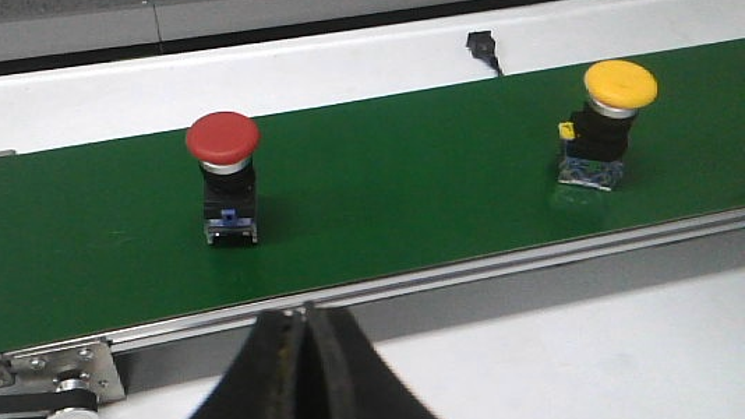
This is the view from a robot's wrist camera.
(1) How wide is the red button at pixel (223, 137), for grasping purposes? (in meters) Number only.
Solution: 0.036
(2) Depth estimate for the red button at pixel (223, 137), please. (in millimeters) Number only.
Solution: 341
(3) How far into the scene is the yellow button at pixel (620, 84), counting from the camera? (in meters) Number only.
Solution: 0.378
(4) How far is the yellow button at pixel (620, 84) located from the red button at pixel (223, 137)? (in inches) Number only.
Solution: 8.6
